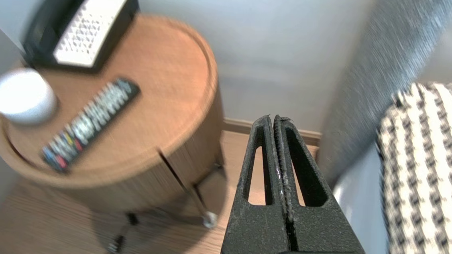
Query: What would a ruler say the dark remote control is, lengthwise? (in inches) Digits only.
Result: 7.0
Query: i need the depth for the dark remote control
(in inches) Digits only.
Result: 16.1
